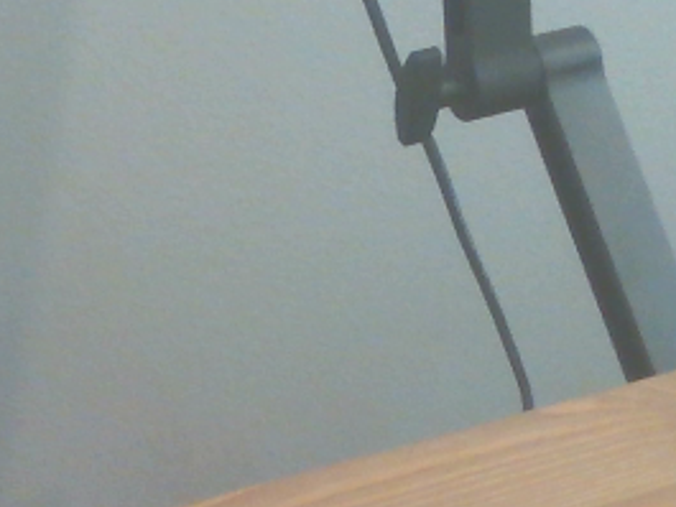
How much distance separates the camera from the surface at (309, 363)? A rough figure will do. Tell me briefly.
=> The depth is 82 centimeters.
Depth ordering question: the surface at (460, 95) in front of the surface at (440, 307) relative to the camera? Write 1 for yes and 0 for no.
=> 1
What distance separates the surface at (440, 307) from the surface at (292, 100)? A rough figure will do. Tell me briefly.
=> 17 centimeters or so.
